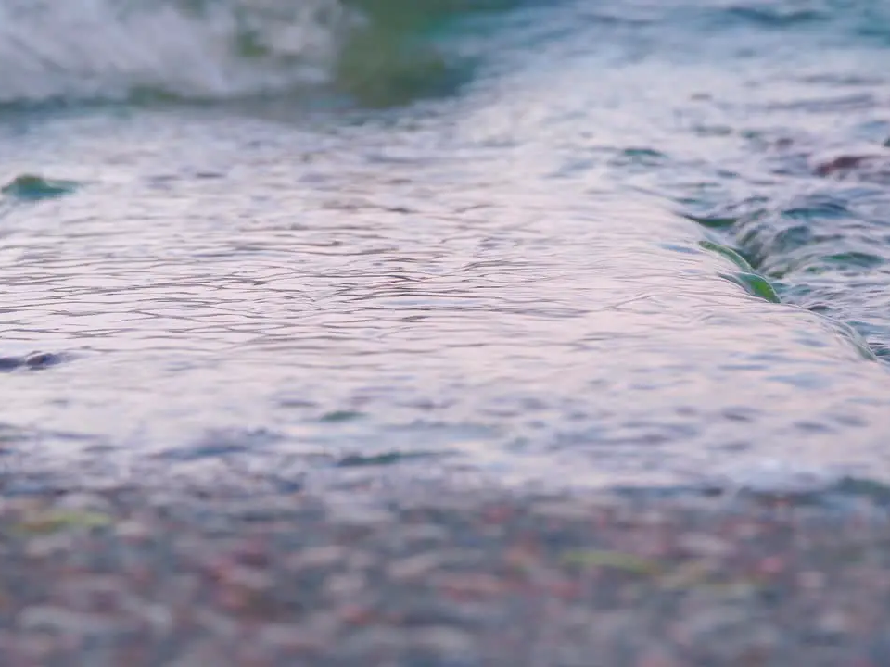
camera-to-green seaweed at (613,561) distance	86.6 centimeters
